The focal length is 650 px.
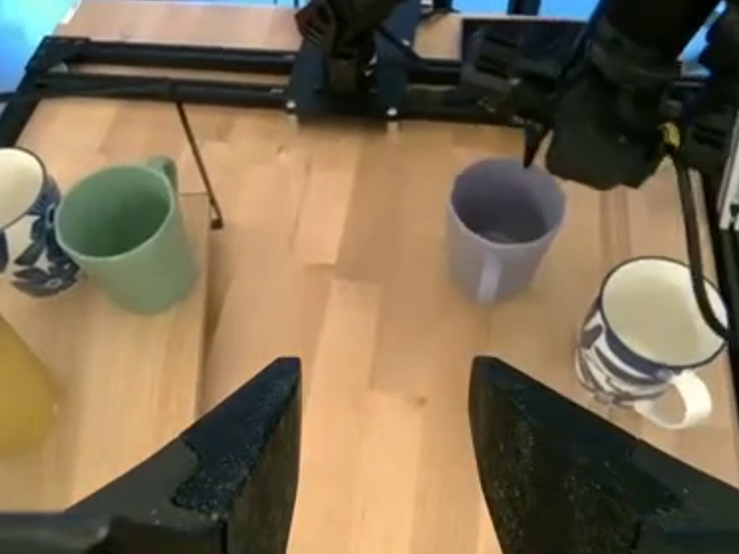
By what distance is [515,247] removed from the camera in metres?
0.487

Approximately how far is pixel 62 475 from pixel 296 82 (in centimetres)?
44.8

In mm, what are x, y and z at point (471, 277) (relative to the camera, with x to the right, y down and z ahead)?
(84, 0, 546)

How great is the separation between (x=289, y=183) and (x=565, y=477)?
0.592 m

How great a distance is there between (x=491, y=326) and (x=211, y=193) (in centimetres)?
27.9

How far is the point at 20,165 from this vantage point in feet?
1.537

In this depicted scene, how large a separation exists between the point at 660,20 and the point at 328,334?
0.336 m

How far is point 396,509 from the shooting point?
18.95 inches

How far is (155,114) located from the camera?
0.702m

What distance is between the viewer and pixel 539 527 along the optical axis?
81 mm

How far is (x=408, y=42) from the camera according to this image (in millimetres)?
716

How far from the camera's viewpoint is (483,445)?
3.89 inches

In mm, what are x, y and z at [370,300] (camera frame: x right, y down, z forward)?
(0, 21, 574)

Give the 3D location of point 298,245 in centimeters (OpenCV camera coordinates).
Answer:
(-6.8, -3.0, 60.6)

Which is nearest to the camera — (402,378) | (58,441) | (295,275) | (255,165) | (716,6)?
(716,6)

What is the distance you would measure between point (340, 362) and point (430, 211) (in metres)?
0.177

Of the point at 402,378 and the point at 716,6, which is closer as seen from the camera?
the point at 716,6

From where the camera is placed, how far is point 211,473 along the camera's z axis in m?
0.065

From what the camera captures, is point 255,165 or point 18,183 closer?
point 18,183

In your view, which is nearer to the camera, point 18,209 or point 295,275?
point 18,209

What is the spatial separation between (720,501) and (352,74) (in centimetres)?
63.5

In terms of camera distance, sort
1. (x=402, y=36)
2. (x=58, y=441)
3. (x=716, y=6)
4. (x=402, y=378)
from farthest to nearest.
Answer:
1. (x=402, y=36)
2. (x=402, y=378)
3. (x=58, y=441)
4. (x=716, y=6)

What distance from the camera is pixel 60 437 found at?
1.527 feet
